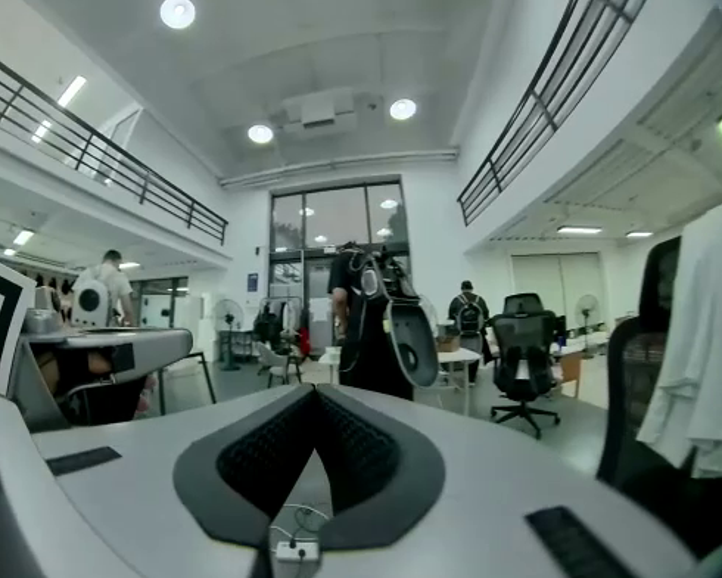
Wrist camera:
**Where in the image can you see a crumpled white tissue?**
I can't tell, because I don't see any crumpled white tissue.

**Give the pixel coordinates of a backpack.**
(469, 316)

**Please report the distance between the lens and the surface at (456, 255). I need it in feet. Round it.**
I'd say 16 feet.

**What's the 3D distance the surface at (265, 180) to the surface at (453, 276)? I need it in feet. Round it.**
The distance is about 17 feet.

